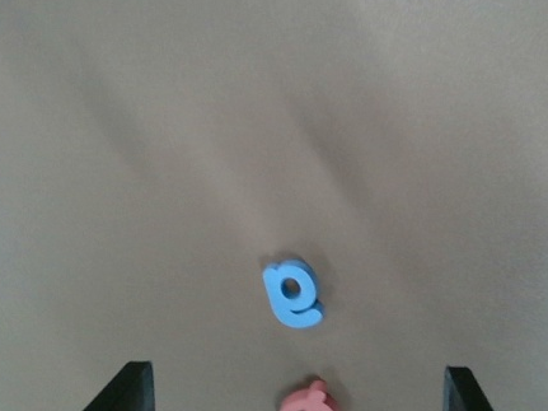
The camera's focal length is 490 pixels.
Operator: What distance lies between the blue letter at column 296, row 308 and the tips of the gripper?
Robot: 0.074 m
